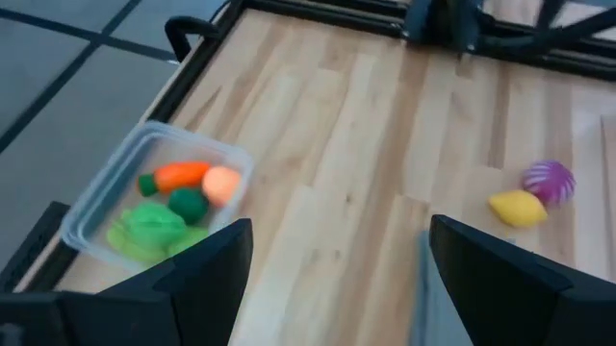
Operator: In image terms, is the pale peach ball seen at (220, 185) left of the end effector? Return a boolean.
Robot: true
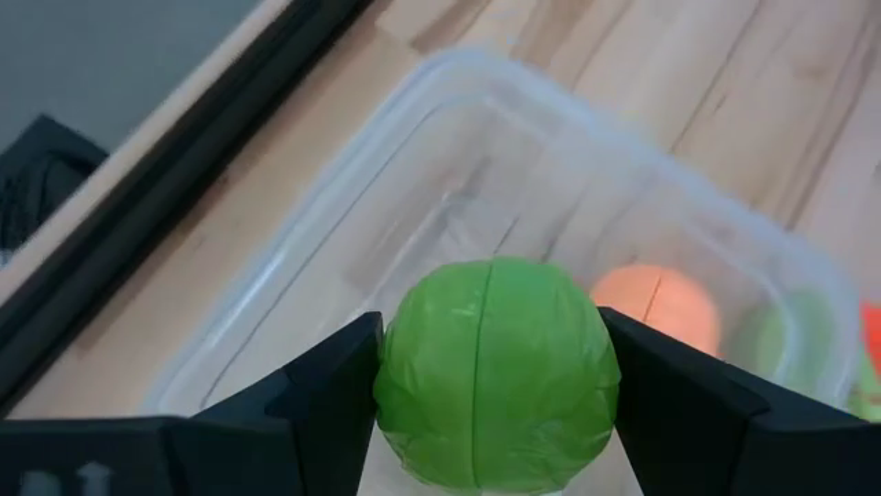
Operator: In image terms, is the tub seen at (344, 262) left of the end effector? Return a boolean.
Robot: true
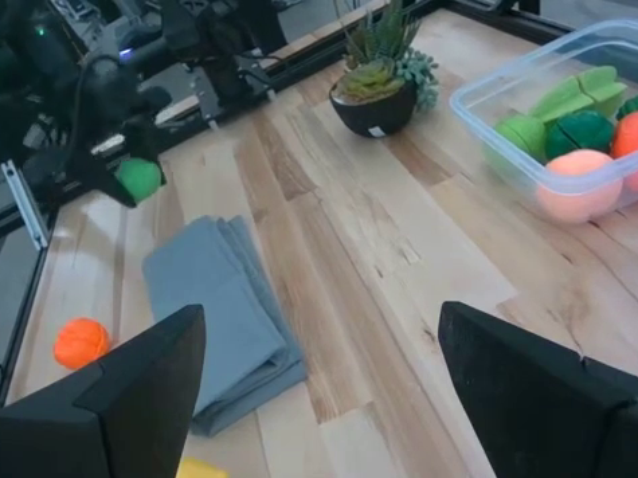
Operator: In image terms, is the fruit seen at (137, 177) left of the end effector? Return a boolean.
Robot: true
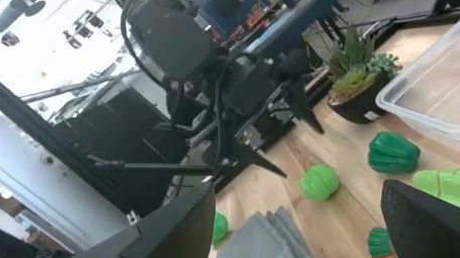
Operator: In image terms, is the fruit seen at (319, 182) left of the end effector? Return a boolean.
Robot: false
